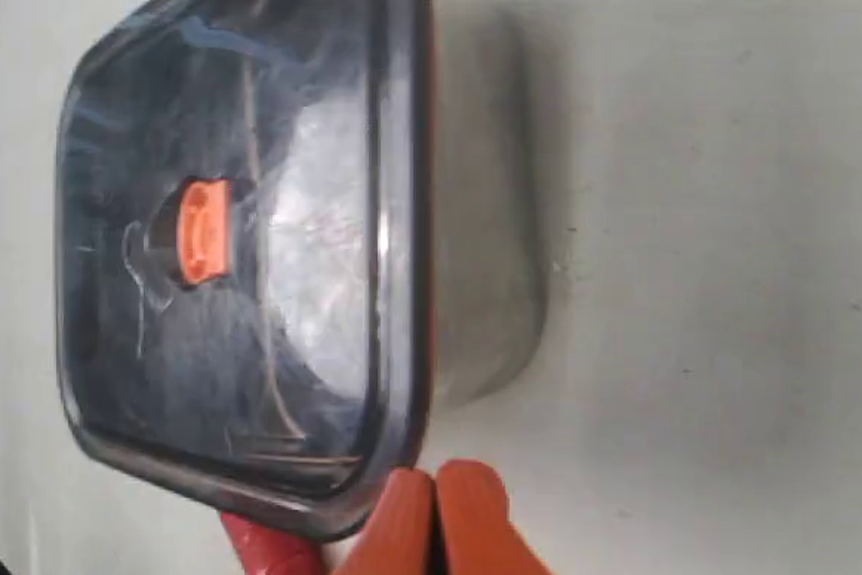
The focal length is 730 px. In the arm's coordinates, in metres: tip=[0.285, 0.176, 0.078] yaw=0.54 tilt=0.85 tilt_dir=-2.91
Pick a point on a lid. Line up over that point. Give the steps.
Lid: pixel (243, 236)
Going straight down, the gripper lands at: (704, 434)
Error right in the image ≈ -0.084 m
Error up in the image ≈ 0.046 m
Image right, in the arm's axes = (cos(yaw), sin(yaw)) = (cos(0.54), sin(0.54)) = (0.858, 0.514)
Image up, in the arm's axes = (-sin(yaw), cos(yaw)) = (-0.514, 0.858)
Move = error right × image right + error up × image up = -0.084 × (0.858, 0.514) + 0.046 × (-0.514, 0.858) = (-0.096, -0.004) m
Goal = tip + move = (0.285, 0.176) + (-0.096, -0.004) = (0.189, 0.172) m
Length of the move = √((-0.096)² + (-0.004)²) = 0.096 m
Lined up already (within 0.02 m)? 0.096 ≥ 0.02, so no
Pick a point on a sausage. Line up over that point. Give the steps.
Sausage: pixel (271, 571)
Going straight down, the gripper lands at: (704, 434)
Error right in the image ≈ -0.159 m
Error up in the image ≈ -0.087 m
Image right, in the arm's axes = (cos(yaw), sin(yaw)) = (cos(0.54), sin(0.54)) = (0.858, 0.514)
Image up, in the arm's axes = (-sin(yaw), cos(yaw)) = (-0.514, 0.858)
Move = error right × image right + error up × image up = -0.159 × (0.858, 0.514) + (-0.087) × (-0.514, 0.858) = (-0.092, -0.156) m
Goal = tip + move = (0.285, 0.176) + (-0.092, -0.156) = (0.193, 0.020) m
Length of the move = √((-0.092)² + (-0.156)²) = 0.181 m
Lined up already (within 0.02 m)? 0.181 ≥ 0.02, so no
